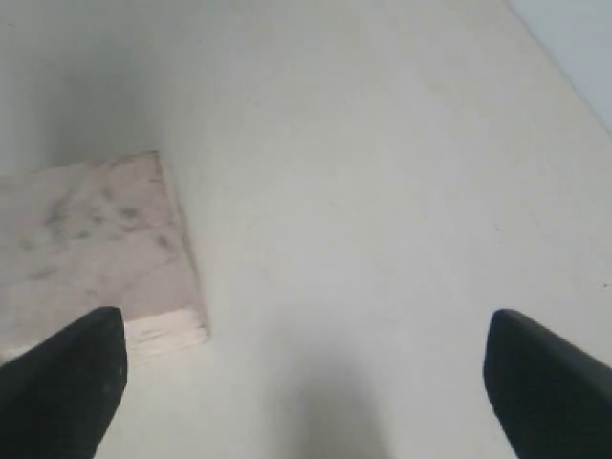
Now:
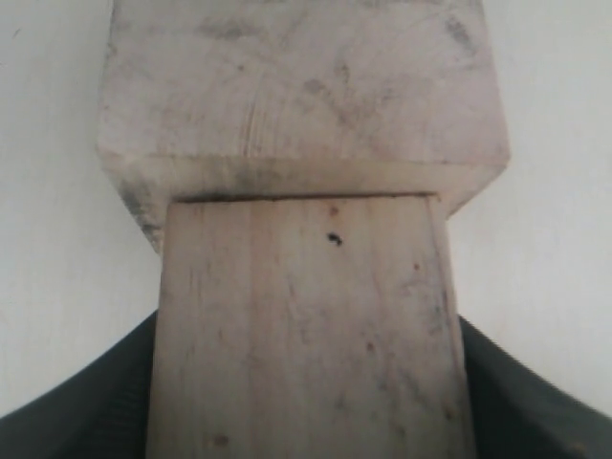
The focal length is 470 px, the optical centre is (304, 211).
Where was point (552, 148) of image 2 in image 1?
[300, 208]
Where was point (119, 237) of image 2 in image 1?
hidden
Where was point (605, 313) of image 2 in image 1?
[351, 295]
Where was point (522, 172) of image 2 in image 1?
[286, 229]
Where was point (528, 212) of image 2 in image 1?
[295, 252]
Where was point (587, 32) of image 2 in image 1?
[307, 126]
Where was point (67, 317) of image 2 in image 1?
hidden
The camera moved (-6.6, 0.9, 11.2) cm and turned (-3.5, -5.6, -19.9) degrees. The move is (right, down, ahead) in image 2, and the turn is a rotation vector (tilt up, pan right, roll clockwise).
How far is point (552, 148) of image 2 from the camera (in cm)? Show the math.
Match in image 1: (300, 208)
Lens distortion: small
Corrected for the turn = (300, 208) rotated by (3.5, 5.6, 19.9) degrees = (351, 186)
Disparity in x = 351 - 552 = -201 px
Pixels from centre = 351 - 304 = 47 px
Depth = (focal length * move right - pixels from centre * move ahead) / disparity = (470 * (-6.6) - 47 * 11.2) / (-201) = (-3102 - 526.4) / (-201) = -3628.4 / (-201) = 18.1 cm
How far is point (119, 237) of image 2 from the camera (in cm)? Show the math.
Match in image 1: hidden, so can't triangulate
Depth by eye: about 15.7 cm
